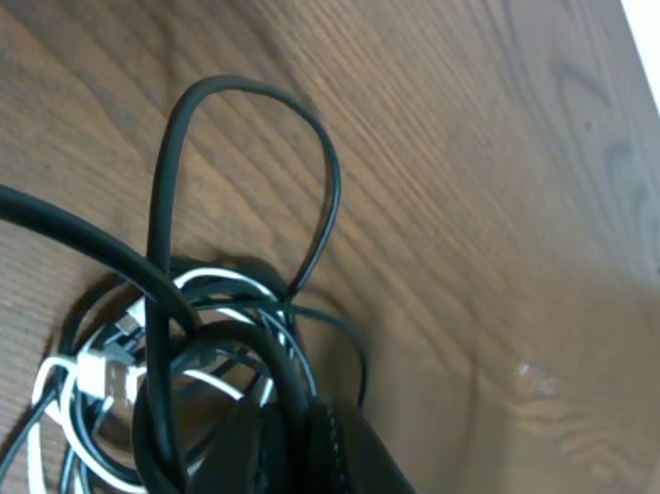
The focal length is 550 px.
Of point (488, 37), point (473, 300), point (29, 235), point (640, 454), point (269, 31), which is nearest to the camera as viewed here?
point (29, 235)

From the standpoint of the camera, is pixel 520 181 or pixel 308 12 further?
pixel 520 181

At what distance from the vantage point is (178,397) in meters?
0.255

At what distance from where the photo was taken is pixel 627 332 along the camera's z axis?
65.3 cm

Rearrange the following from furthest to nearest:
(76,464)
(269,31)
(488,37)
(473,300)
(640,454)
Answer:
(640,454) > (473,300) > (488,37) > (269,31) > (76,464)

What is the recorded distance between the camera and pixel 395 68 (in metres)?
0.311

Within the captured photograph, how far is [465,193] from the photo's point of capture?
1.251 ft

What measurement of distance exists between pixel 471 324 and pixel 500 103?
0.535ft

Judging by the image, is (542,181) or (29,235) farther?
(542,181)

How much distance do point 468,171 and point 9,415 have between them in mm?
301

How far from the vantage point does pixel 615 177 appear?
53.9cm

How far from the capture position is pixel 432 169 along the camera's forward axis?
352 mm

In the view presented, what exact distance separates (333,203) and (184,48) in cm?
11.4

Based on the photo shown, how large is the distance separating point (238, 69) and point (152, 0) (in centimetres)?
4.7

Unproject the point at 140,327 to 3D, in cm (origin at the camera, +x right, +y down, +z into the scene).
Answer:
(-8.1, 3.4, 23.0)

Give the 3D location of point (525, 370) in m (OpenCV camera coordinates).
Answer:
(0.174, 0.110, 0.500)

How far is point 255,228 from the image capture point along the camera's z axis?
27.1 centimetres

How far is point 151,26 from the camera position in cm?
21.5

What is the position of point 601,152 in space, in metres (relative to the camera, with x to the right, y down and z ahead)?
(0.246, -0.086, 0.508)

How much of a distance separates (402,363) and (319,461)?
0.301m

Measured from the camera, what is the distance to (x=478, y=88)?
0.366 m

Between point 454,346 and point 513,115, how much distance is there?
0.174 m

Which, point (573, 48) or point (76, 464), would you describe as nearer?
point (76, 464)
